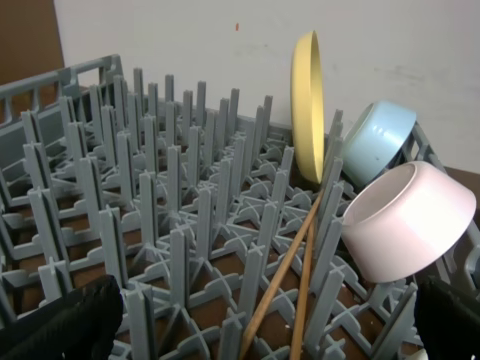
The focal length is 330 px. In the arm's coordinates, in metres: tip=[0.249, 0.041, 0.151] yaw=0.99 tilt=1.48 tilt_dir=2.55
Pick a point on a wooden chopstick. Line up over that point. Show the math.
Wooden chopstick: pixel (269, 294)
Where the gripper would land: below the image
Offset right in the image ≈ 0.025 m
Offset up in the image ≈ 0.108 m
Image right, in the arm's axes = (cos(yaw), sin(yaw)) = (cos(0.99), sin(0.99)) = (0.549, 0.836)
Image up, in the arm's axes = (-sin(yaw), cos(yaw)) = (-0.836, 0.549)
Move = offset right × image right + offset up × image up = 0.025 × (0.549, 0.836) + 0.108 × (-0.836, 0.549) = (-0.077, 0.080) m
Target = tip + move = (0.249, 0.041) + (-0.077, 0.080) = (0.172, 0.121) m
Length of the move = √((-0.077)² + 0.080²) = 0.111 m
Lined up already (within 0.02 m)? 0.111 ≥ 0.02, so no
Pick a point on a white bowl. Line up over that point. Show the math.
White bowl: pixel (409, 214)
Where the gripper would land: below the image
Offset right in the image ≈ 0.118 m
Offset up in the image ≈ 0.130 m
Image right, in the arm's axes = (cos(yaw), sin(yaw)) = (cos(0.99), sin(0.99)) = (0.549, 0.836)
Image up, in the arm's axes = (-sin(yaw), cos(yaw)) = (-0.836, 0.549)
Move = offset right × image right + offset up × image up = 0.118 × (0.549, 0.836) + 0.130 × (-0.836, 0.549) = (-0.044, 0.170) m
Target = tip + move = (0.249, 0.041) + (-0.044, 0.170) = (0.205, 0.211) m
Length of the move = √((-0.044)² + 0.170²) = 0.176 m
Lined up already (within 0.02 m)? 0.176 ≥ 0.02, so no
